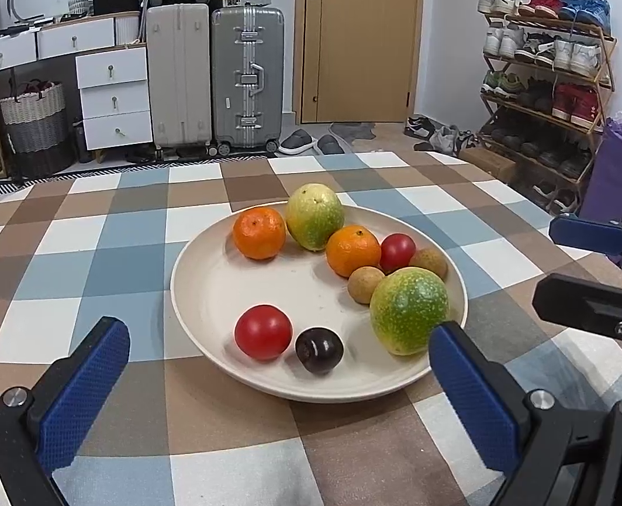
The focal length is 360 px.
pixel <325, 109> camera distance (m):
2.27
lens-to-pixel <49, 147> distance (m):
1.35
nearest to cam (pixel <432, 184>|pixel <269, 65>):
pixel <432, 184>
